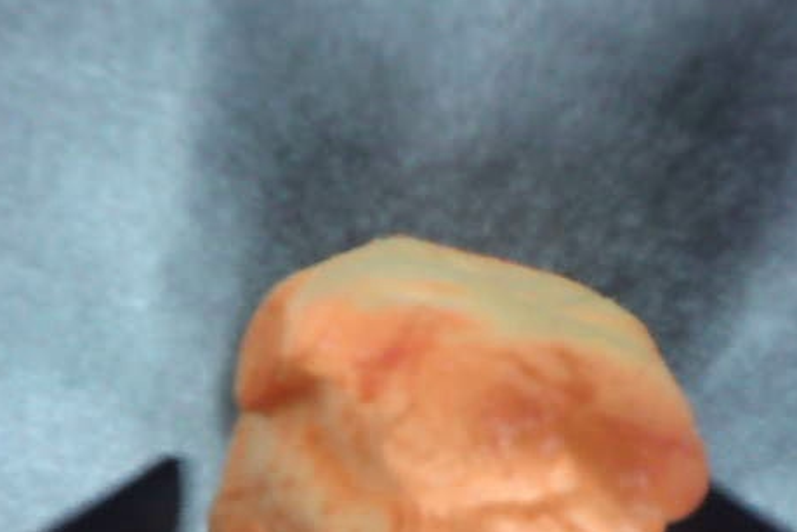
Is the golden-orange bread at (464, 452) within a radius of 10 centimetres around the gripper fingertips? Yes.
